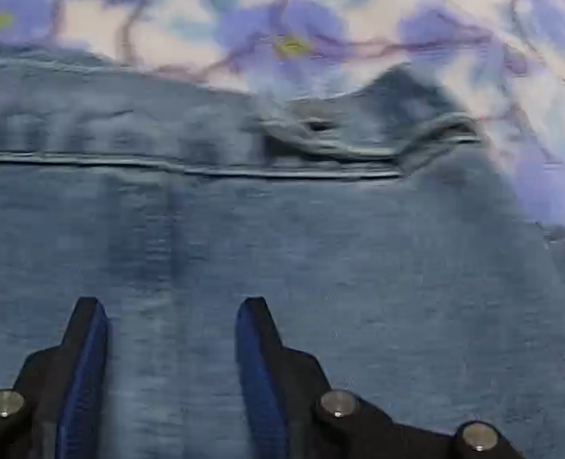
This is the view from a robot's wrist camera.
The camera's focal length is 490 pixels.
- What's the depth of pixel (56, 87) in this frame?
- 13.9 centimeters
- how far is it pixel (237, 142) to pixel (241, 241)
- 3.6 centimeters
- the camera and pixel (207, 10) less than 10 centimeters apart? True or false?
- false
